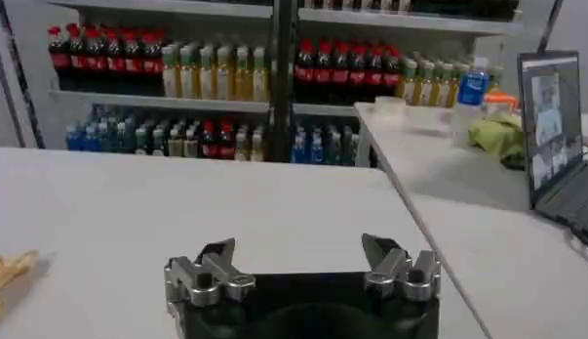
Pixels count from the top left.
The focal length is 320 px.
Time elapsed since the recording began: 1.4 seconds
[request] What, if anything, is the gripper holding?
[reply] Nothing; it is empty.
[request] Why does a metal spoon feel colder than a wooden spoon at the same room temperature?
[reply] Metal conducts heat away from the hand more quickly than wood does.
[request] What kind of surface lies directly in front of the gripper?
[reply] A plain white tabletop lies in front of the gripper.
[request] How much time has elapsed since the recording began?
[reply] 1.4 seconds
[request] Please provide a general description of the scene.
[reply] A black and metallic gripper is seen at the bottom of the view, facing a white tabletop. Behind it are shelves stocked with rows of bottled drinks in various colours. On the right, an open laptop stands on a white surface near a bottle with a blue label and a crumpled green item.
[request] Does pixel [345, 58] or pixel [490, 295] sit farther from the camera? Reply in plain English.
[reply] The farther one is pixel [345, 58].
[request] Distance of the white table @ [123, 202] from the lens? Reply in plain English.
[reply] Somewhere near 47.1 cm.
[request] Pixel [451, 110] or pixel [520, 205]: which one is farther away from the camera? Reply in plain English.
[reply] It would be pixel [451, 110].
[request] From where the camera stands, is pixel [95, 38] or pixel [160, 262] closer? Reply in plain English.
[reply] pixel [160, 262]
